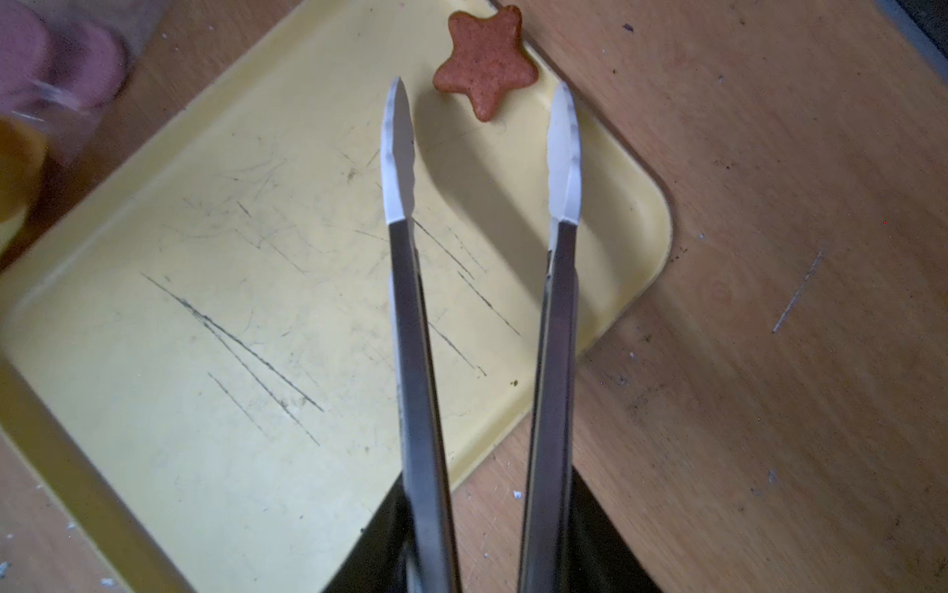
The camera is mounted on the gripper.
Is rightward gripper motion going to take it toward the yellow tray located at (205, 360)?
no
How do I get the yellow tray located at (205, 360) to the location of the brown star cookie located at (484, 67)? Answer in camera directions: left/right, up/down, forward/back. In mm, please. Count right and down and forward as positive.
143, -138, -2
